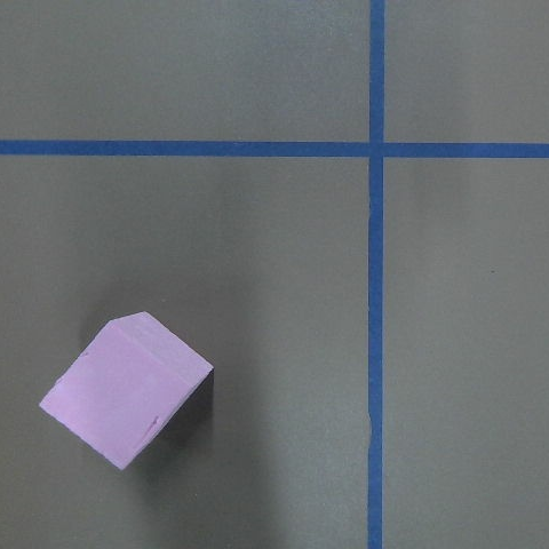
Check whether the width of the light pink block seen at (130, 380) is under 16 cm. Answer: yes
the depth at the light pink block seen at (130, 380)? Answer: 29.3 cm
